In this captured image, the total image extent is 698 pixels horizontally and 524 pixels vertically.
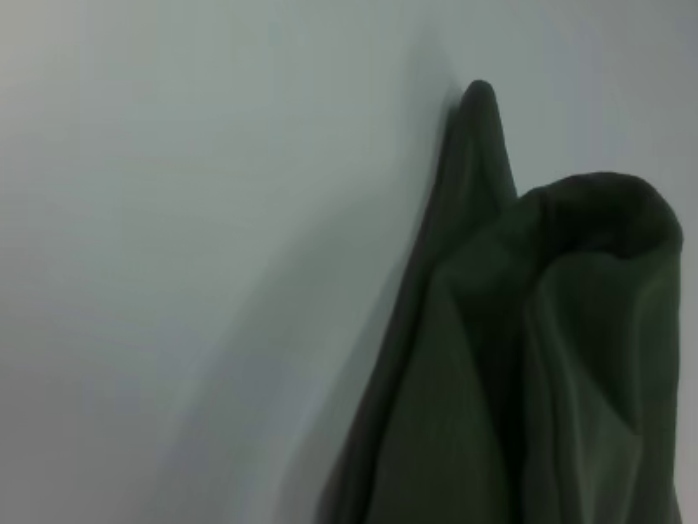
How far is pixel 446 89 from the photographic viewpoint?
322 mm

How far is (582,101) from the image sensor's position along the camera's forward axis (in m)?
0.460

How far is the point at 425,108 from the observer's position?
1.005 feet

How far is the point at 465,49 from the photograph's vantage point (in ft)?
1.119

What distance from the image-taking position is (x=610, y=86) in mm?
515

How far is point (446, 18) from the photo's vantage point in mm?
330

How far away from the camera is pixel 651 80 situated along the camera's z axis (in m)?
0.610

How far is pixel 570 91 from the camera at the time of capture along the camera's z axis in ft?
1.460
